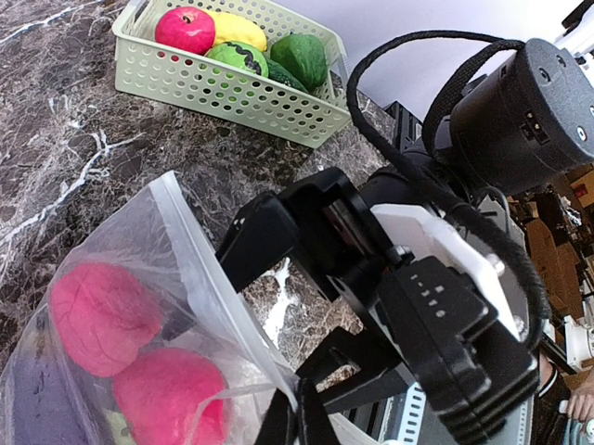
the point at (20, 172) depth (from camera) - 22 cm
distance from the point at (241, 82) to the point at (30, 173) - 23 cm
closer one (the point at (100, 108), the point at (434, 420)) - the point at (100, 108)
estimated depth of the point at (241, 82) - 31 cm
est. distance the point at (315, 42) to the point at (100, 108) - 31 cm
